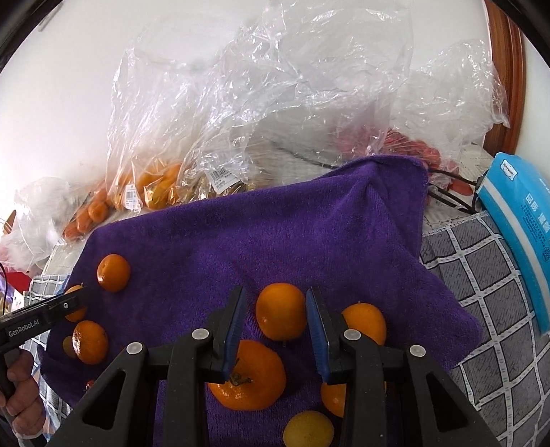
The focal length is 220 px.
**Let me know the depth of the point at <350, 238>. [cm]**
Roughly 16.0 centimetres from the viewpoint.

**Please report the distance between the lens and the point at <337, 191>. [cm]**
Roughly 17.4 centimetres from the viewpoint.

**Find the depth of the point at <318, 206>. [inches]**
Somewhere near 7.1 inches.

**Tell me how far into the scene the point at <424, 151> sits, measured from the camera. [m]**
It's 0.194 metres away.

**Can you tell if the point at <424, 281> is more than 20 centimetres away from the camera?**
no

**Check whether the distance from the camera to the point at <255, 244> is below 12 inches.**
yes

